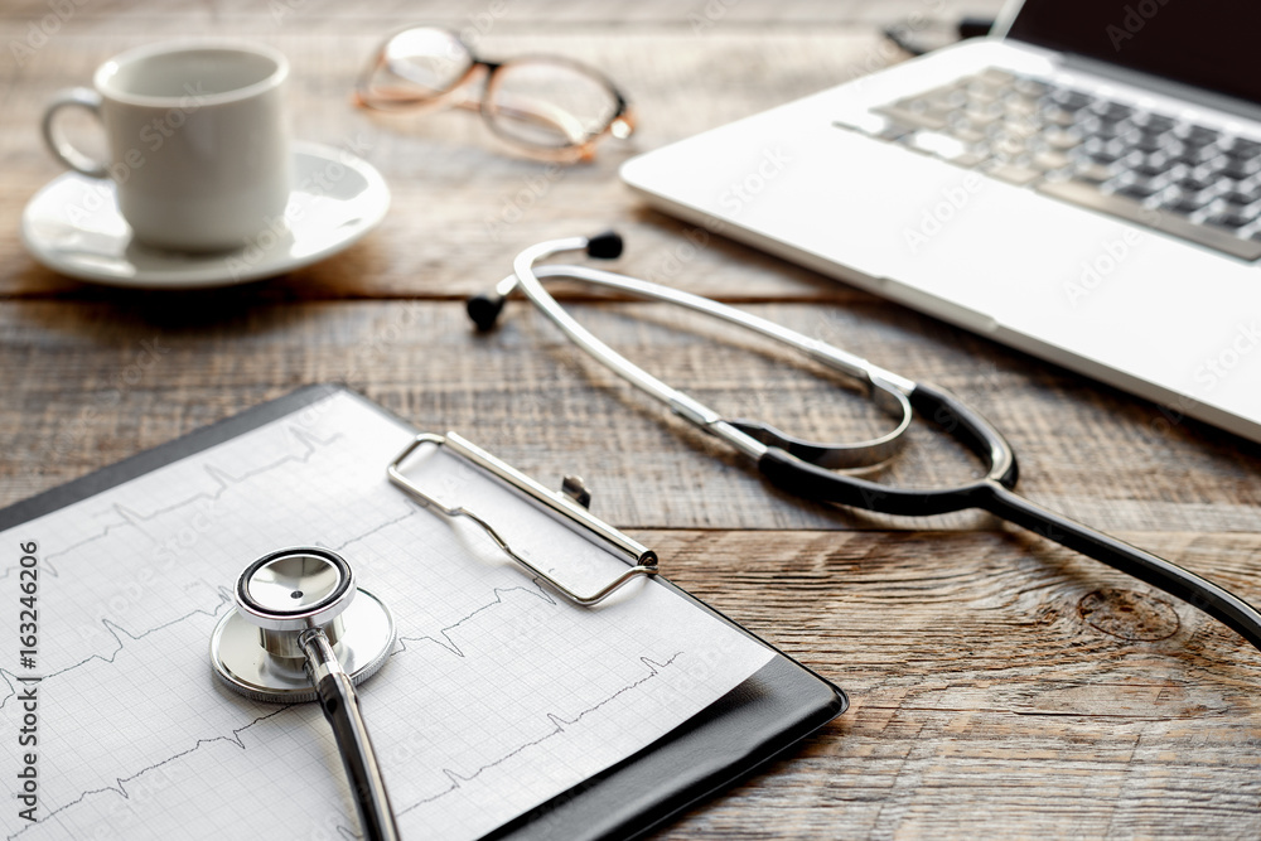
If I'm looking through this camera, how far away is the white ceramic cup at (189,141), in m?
Approx. 0.566 meters.
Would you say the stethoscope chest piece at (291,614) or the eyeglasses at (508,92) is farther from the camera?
The eyeglasses.
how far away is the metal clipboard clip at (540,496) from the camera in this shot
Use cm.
Approx. 47.7 centimeters.
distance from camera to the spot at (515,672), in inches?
Approx. 17.1 inches.
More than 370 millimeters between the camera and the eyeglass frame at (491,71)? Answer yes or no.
Yes.
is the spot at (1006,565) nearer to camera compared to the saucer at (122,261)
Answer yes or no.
Yes.
